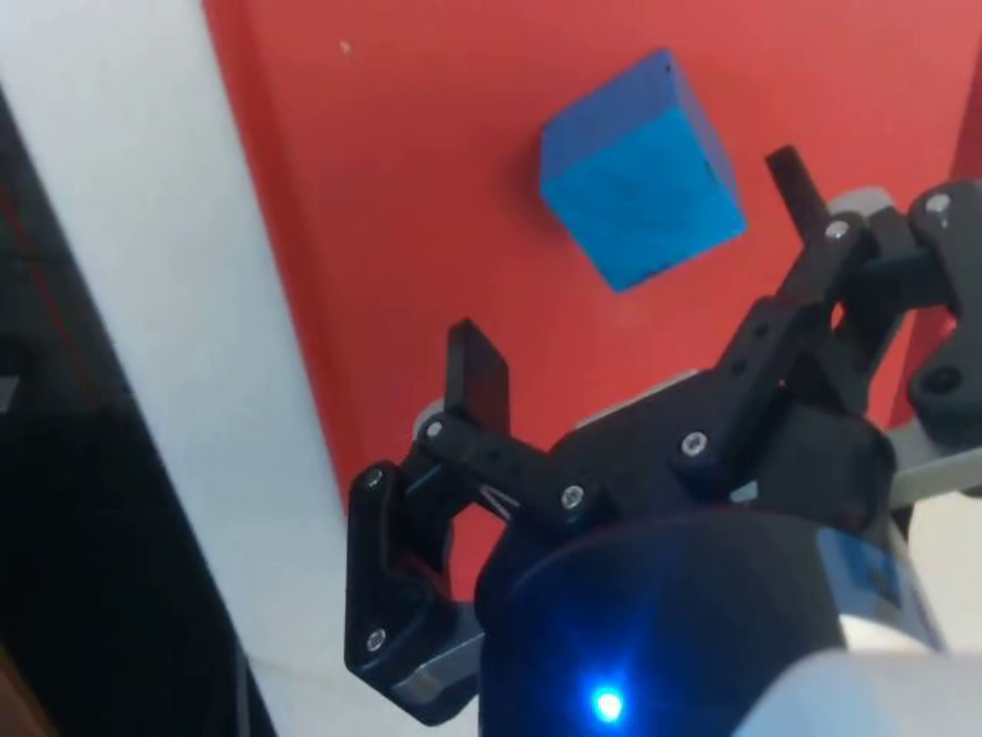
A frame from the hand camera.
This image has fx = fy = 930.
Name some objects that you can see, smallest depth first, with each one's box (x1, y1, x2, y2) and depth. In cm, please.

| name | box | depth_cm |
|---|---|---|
| blue cube | [540, 51, 747, 290] | 28.5 |
| red tray | [206, 0, 982, 487] | 34.1 |

